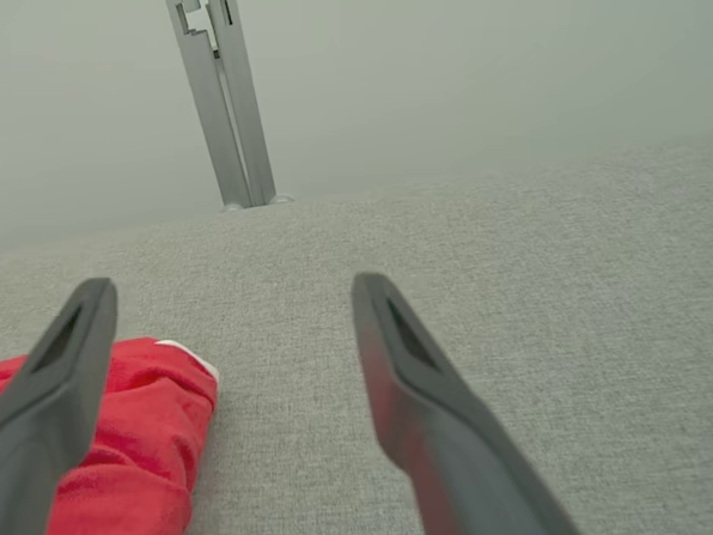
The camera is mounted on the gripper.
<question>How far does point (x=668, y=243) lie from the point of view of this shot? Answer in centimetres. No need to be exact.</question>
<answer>About 36 cm.</answer>
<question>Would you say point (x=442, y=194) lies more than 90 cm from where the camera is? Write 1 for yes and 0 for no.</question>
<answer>0</answer>
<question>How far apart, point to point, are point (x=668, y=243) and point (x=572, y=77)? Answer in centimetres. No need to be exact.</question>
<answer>Close to 43 cm.</answer>
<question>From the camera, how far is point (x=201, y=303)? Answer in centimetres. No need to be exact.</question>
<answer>35 cm, roughly.</answer>
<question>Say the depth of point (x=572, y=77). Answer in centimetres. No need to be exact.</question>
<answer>73 cm from the camera.</answer>
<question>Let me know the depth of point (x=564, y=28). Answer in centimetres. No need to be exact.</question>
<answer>70 cm from the camera.</answer>
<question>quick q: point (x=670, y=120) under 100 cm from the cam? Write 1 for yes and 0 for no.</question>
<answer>1</answer>
